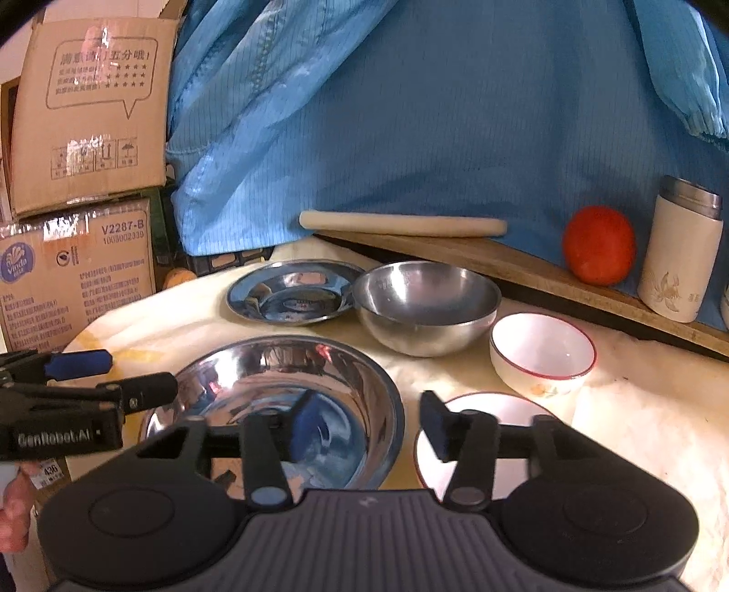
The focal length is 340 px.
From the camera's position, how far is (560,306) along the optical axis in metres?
0.305

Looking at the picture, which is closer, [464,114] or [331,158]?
[464,114]

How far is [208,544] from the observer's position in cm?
3.9

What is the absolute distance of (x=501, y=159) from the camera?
1.056 ft

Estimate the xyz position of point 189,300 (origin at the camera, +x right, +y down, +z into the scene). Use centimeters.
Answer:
(-19.6, -1.5, 32.9)

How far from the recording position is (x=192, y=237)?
0.346 metres

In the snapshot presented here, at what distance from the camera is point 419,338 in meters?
0.252

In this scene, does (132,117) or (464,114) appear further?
(464,114)

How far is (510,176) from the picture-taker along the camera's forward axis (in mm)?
328

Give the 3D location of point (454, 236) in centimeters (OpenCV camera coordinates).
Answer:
(9.4, -8.6, 35.4)

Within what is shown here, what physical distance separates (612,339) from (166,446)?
0.362 meters

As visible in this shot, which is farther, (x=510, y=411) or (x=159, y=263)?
(x=159, y=263)

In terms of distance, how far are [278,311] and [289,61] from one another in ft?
0.825

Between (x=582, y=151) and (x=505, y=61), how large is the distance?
0.127 meters

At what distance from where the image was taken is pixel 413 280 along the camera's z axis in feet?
1.086

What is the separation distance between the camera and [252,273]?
387 mm

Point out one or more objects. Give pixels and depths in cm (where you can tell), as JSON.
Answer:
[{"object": "shallow steel plate", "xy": [291, 291], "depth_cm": 39.0}, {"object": "deep steel bowl", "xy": [423, 305], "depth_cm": 32.2}, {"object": "wooden board", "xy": [523, 269], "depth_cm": 29.6}, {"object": "metal lid", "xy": [690, 197]}, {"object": "pale rolling pin", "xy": [401, 223], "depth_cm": 35.8}, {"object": "orange-red round fruit", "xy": [597, 243], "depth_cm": 24.0}]

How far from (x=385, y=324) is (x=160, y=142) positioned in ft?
0.906
